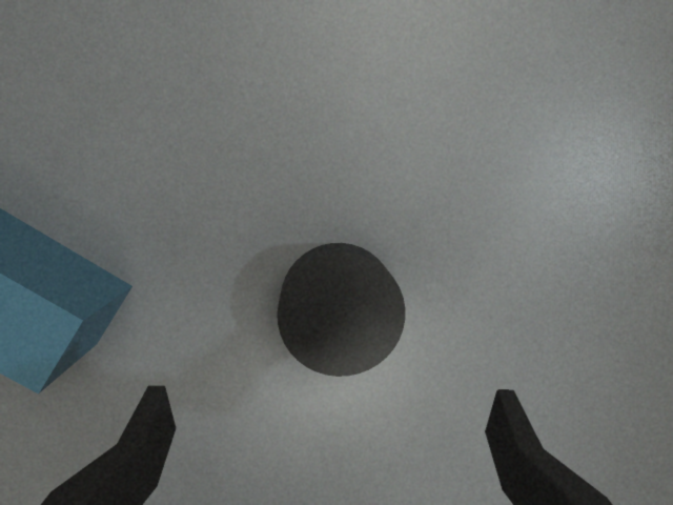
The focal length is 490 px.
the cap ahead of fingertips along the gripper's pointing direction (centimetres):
6
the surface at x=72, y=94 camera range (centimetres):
21
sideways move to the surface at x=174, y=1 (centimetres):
7 left
